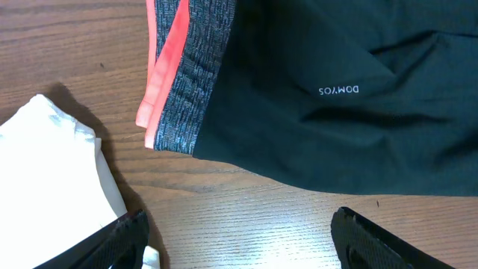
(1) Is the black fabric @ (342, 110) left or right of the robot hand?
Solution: right
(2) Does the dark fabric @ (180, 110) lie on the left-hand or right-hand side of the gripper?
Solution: left
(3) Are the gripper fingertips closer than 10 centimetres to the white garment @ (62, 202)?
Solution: nope
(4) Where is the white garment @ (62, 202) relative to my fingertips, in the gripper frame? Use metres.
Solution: 0.160 metres to the left / 0.078 metres down / 0.096 metres forward
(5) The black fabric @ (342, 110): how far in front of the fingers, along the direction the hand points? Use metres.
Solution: 0.154 metres
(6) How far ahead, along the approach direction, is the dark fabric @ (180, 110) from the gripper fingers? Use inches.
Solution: 5.4 inches
